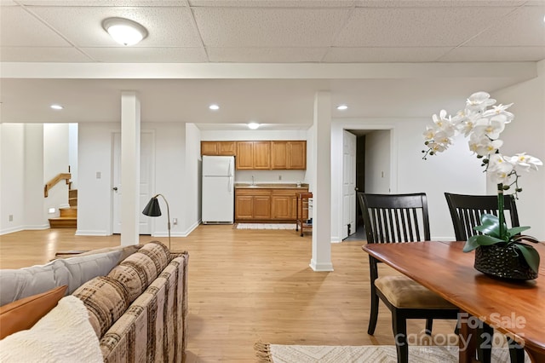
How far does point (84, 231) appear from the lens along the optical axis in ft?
15.4

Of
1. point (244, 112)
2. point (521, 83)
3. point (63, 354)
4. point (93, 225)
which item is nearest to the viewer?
point (63, 354)

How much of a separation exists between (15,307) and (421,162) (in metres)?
4.92

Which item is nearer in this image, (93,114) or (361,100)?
(361,100)

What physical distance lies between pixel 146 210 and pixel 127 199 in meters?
1.03

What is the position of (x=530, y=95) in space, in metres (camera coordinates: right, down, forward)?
(2.75, -0.92, 2.66)

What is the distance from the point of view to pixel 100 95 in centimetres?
312

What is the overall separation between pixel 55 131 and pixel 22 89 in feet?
11.8

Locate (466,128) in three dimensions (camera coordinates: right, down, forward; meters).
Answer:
(0.78, -0.21, 1.00)

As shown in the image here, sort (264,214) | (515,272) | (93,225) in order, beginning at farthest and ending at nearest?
(264,214), (93,225), (515,272)

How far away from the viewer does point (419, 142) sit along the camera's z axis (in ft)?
14.1

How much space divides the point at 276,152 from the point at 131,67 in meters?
4.14

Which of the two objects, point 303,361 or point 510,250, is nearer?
point 510,250

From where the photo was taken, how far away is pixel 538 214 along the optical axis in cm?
256

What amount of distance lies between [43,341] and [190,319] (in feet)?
5.22

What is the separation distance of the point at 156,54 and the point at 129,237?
78.4 inches

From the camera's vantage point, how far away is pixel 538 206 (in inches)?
101

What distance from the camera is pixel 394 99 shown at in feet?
11.0

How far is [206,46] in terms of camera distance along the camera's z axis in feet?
7.41

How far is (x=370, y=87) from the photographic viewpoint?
2887 mm

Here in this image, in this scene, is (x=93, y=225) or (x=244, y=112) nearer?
(x=244, y=112)

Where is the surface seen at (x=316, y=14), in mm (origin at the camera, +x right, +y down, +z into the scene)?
(322, -1223, 1825)

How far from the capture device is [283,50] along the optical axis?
7.69 feet
